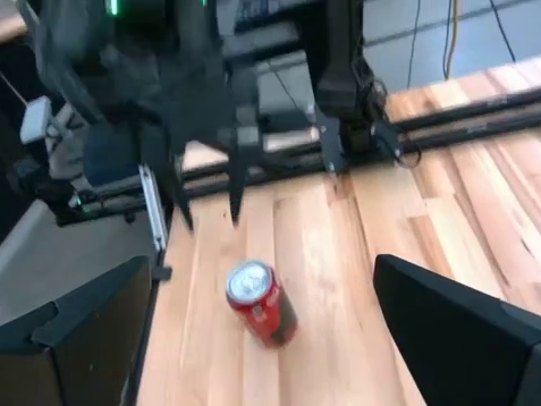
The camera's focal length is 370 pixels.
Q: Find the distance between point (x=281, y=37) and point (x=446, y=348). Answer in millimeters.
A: It comes to 1012mm.
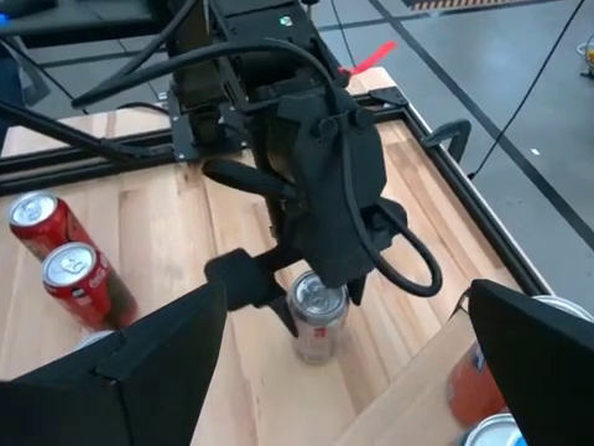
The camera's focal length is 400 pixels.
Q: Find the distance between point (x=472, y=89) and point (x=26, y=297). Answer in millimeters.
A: It comes to 2479mm.
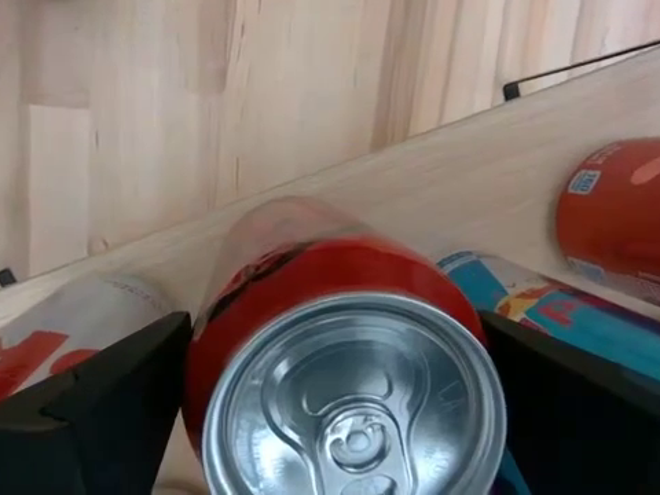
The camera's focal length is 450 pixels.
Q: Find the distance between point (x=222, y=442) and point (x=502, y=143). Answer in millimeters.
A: It comes to 176mm.
